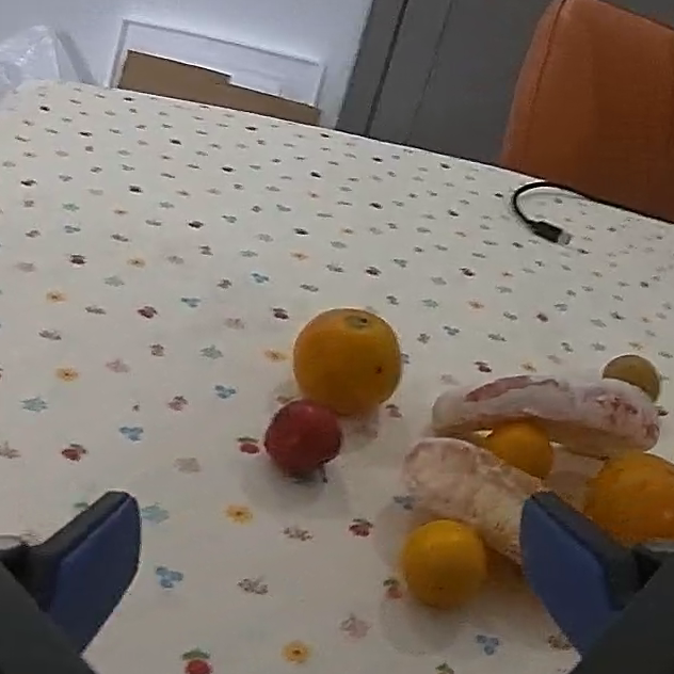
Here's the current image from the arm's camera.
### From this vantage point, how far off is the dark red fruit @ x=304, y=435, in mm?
Seen from the camera, the dark red fruit @ x=304, y=435 lies at a depth of 240 millimeters.

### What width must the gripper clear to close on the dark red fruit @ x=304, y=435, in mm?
Width-wise, the dark red fruit @ x=304, y=435 comes in at 24 millimeters.

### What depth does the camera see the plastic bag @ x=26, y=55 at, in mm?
In this image, the depth of the plastic bag @ x=26, y=55 is roughly 1495 millimeters.

